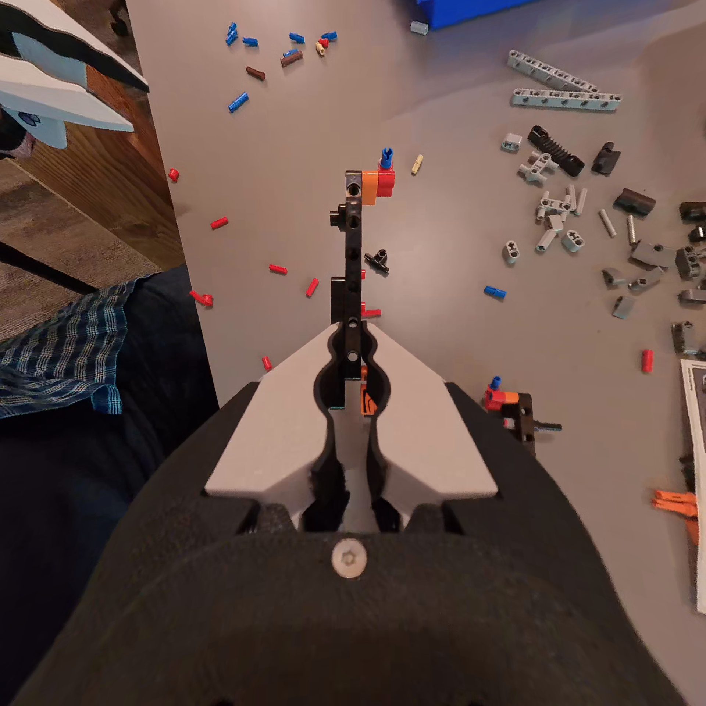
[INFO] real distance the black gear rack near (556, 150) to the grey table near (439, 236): 4.7 in
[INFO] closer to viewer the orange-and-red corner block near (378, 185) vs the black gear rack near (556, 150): The orange-and-red corner block
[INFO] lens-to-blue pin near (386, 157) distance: 5.7 in
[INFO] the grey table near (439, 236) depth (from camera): 9.7 in
